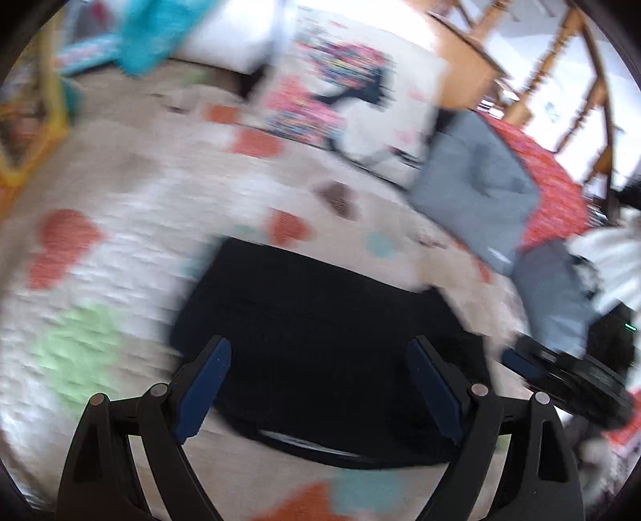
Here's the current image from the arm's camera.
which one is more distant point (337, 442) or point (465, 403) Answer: point (337, 442)
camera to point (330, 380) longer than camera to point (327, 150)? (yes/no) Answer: no
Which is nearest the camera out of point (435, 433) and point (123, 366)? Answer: point (123, 366)
